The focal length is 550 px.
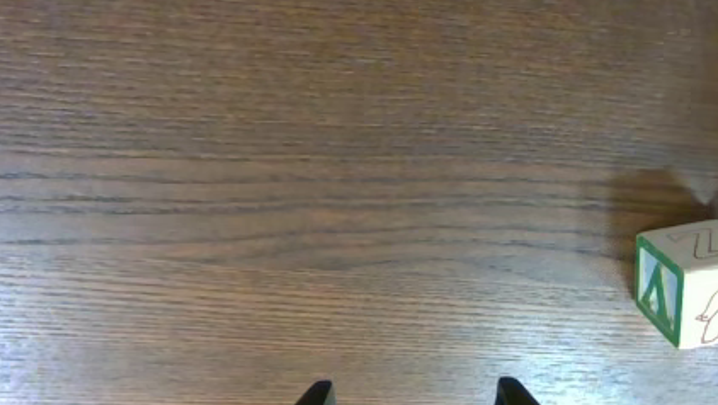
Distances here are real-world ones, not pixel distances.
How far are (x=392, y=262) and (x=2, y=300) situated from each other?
0.12 meters

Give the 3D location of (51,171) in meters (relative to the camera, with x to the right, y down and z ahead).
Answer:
(-0.088, -0.009, 0.171)

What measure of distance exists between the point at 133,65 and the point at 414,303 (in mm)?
113

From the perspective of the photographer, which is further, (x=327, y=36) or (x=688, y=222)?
(x=688, y=222)

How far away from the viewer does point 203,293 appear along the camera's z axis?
7.32 inches

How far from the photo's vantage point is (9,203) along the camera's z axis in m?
0.17

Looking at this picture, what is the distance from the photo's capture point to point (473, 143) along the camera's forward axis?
0.561 ft

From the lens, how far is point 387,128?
0.554 ft

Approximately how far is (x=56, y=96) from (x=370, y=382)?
134 mm

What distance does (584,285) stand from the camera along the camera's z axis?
189mm

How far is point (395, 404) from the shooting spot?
204 mm

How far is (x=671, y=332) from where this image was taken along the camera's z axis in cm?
16.8

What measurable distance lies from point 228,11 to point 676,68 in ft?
0.44

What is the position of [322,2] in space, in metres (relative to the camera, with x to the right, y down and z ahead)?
(-0.010, -0.055, 0.156)

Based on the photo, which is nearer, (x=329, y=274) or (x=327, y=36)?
(x=327, y=36)

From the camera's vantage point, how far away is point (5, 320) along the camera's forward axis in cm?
18.7

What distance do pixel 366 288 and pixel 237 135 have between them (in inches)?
2.55

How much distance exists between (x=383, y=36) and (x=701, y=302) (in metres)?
0.12

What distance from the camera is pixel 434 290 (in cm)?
18.8

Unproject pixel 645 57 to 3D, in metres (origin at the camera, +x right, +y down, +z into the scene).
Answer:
(0.089, -0.045, 0.163)
